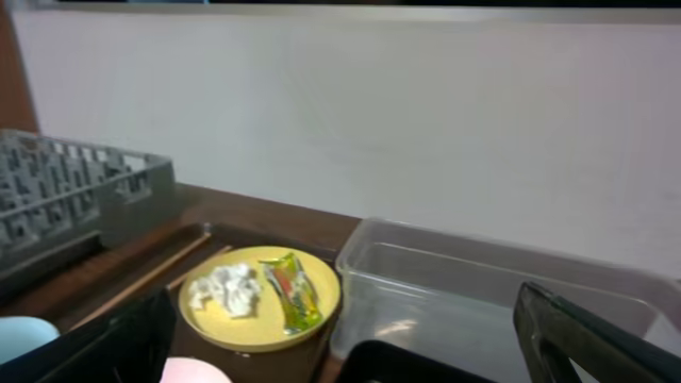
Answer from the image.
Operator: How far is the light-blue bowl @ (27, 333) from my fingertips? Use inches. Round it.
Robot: About 14 inches straight-line.
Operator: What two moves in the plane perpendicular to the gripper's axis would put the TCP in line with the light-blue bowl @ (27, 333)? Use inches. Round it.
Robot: You'd move 11 inches left and 7 inches down.
